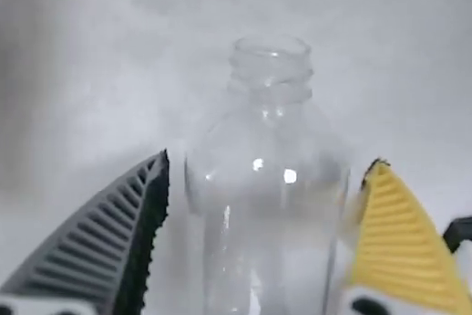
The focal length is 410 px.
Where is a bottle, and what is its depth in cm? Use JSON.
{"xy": [266, 169], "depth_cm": 12.5}
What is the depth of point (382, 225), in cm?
9.5
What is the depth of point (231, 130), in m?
0.123
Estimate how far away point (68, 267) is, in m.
0.083
